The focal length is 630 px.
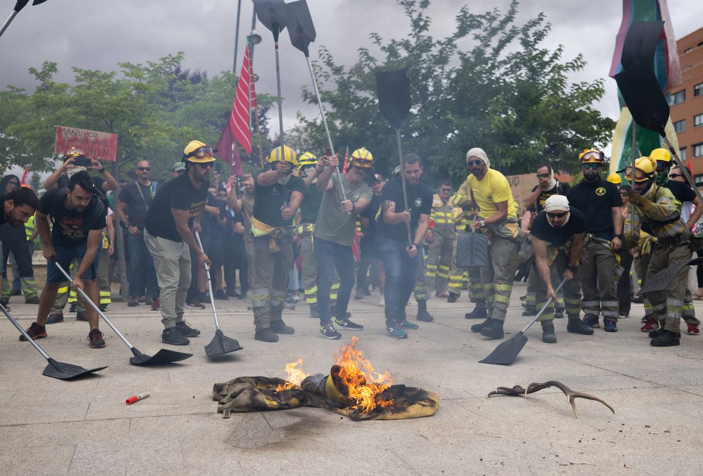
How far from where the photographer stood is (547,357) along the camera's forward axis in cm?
595

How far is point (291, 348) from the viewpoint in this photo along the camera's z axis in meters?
6.26

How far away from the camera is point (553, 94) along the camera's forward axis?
17453mm

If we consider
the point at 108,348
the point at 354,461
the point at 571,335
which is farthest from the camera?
the point at 571,335

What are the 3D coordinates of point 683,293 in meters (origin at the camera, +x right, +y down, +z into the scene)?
(3.53, 0.59, 6.68)

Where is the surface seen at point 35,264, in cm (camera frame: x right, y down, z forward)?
(-858, 72, 1705)

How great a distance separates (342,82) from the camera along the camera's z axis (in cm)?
1739

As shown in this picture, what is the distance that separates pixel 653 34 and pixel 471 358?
358 cm

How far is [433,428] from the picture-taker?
3.74m

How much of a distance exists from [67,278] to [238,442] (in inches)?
139

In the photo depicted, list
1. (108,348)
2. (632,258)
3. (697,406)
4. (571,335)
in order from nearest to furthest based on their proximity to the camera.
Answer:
(697,406) < (108,348) < (571,335) < (632,258)

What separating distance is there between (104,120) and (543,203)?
1397cm

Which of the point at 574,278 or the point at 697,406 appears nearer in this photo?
the point at 697,406

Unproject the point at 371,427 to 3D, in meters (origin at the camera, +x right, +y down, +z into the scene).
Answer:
(0.12, 1.13, 3.76)

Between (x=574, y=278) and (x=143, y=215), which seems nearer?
(x=574, y=278)

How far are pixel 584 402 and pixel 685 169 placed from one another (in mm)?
2998

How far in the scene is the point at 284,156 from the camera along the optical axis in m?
6.96

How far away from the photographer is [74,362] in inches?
215

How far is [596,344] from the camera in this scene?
6.68 m

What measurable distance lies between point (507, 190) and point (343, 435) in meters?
4.65

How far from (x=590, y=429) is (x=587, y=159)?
185 inches

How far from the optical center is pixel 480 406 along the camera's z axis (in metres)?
4.25

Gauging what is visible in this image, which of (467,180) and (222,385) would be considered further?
(467,180)
